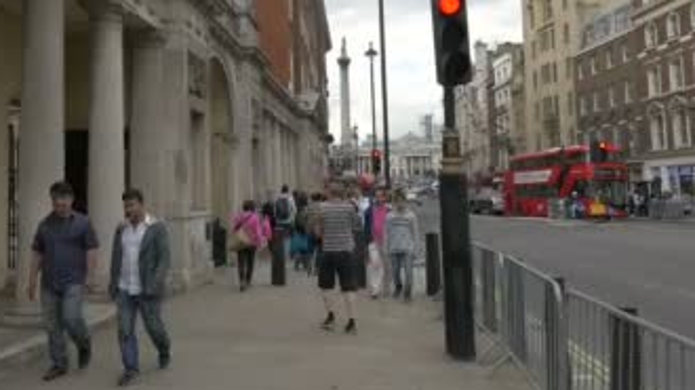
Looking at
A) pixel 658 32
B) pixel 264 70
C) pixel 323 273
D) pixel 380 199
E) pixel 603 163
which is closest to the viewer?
pixel 323 273

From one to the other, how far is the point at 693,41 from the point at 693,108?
433 cm

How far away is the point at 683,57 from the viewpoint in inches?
2018

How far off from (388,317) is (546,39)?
7174cm

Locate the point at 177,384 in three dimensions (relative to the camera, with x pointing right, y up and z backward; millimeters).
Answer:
(-1536, -1706, -7008)

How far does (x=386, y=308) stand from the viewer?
12.2m

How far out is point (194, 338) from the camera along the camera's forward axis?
30.7 feet

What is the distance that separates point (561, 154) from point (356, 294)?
3005cm

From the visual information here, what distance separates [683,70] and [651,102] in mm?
4510

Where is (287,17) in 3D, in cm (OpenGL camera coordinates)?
(-289, 845, -3663)

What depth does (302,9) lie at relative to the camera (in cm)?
4500

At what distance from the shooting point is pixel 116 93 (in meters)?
11.3

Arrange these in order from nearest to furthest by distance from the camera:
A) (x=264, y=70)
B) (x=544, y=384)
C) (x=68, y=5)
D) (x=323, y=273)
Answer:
(x=544, y=384), (x=323, y=273), (x=68, y=5), (x=264, y=70)

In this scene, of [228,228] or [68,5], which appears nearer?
[68,5]

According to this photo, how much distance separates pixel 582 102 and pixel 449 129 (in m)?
63.1

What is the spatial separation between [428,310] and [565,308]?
264 inches

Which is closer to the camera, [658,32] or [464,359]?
[464,359]

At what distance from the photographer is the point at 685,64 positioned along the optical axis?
51.2 metres

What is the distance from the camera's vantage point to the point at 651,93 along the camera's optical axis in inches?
2196

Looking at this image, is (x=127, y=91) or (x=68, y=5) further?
(x=127, y=91)

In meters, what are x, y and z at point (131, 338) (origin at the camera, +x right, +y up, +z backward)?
(-1.99, -1.32, -7.09)

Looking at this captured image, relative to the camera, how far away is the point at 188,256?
1428 centimetres

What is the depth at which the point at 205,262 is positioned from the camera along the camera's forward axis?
15.7 metres
